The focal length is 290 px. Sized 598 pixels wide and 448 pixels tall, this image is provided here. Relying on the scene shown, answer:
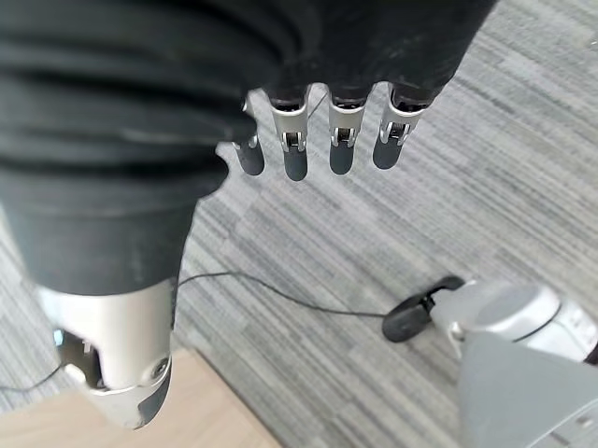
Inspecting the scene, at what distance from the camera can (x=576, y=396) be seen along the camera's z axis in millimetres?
168

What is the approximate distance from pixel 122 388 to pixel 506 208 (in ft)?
2.217

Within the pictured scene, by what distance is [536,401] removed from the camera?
0.187 m

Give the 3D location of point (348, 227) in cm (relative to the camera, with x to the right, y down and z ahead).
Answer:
(13.6, -2.4, 63.2)

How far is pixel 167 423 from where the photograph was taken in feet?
1.615

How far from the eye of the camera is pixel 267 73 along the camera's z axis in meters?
0.062

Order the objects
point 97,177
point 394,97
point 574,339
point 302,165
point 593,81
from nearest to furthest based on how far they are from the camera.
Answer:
point 97,177
point 394,97
point 302,165
point 574,339
point 593,81

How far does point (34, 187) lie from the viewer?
45 mm

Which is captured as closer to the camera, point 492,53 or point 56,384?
point 492,53

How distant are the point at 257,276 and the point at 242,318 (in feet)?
0.343

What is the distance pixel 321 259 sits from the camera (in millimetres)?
644

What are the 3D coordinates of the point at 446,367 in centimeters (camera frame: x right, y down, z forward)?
(31.4, 25.1, 57.9)

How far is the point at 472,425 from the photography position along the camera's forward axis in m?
0.220

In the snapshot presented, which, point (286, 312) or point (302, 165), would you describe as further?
point (286, 312)

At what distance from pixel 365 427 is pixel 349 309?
24.2cm

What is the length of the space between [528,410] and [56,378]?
3.364 feet

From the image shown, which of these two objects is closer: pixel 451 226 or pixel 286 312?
pixel 451 226

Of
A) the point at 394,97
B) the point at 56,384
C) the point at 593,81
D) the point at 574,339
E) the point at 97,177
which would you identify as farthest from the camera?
the point at 56,384

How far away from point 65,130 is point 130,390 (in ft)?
0.229

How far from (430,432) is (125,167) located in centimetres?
73.1

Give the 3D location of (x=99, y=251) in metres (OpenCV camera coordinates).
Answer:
(-0.034, 0.002, 0.055)

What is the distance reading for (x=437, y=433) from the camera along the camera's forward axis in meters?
0.578

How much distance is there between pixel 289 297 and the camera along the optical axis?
2.165ft
